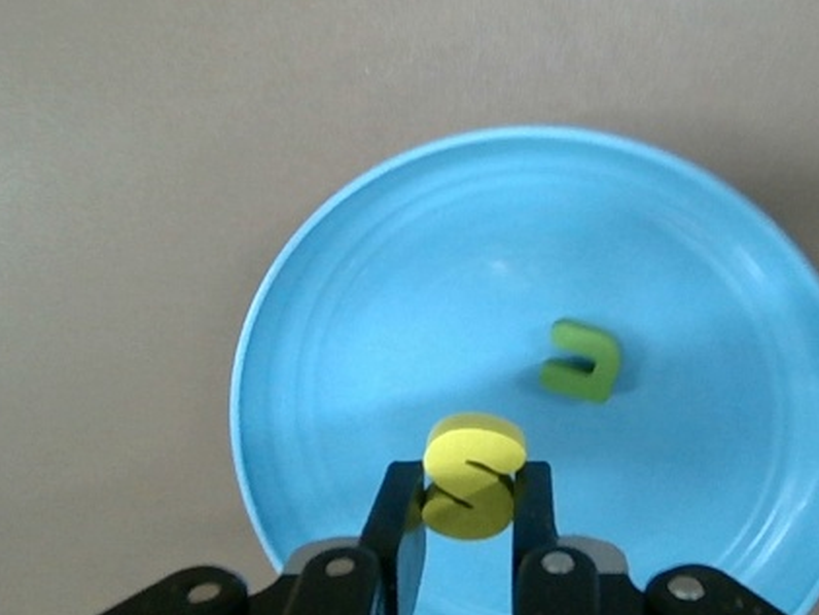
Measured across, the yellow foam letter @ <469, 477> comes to 1.9 cm.
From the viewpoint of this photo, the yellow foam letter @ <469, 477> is 15.2 cm away.
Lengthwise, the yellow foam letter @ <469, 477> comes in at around 2.6 cm.
